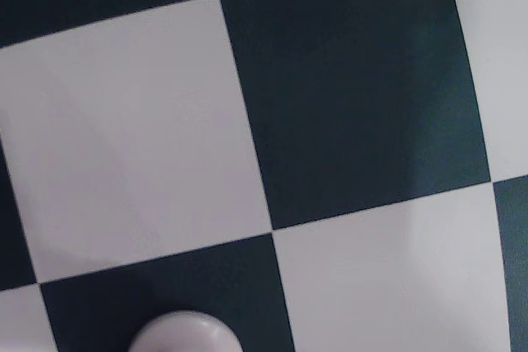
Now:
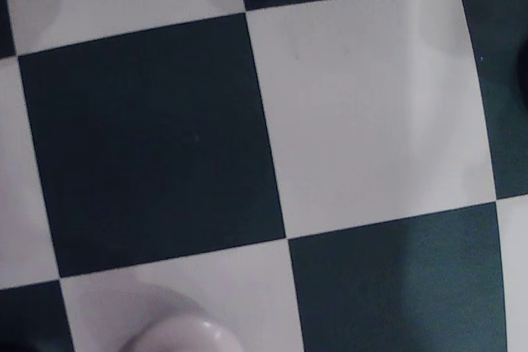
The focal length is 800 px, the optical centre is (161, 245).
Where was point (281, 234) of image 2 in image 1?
out of view
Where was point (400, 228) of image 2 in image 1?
out of view
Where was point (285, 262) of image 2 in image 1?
[225, 18]
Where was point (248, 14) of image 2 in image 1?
out of view
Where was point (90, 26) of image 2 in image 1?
out of view
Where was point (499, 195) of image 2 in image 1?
out of view
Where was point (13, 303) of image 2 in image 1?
out of view
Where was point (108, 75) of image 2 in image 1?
out of view
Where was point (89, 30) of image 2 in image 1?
out of view
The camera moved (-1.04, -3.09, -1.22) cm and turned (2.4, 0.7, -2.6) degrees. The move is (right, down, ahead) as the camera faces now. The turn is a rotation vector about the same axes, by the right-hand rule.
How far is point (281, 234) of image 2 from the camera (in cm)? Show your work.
Same point in image 1: out of view, so can't triangulate
Depth ≈ 12.6 cm
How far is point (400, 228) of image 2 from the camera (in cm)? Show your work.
Same point in image 1: out of view, so can't triangulate
Depth ≈ 12.5 cm
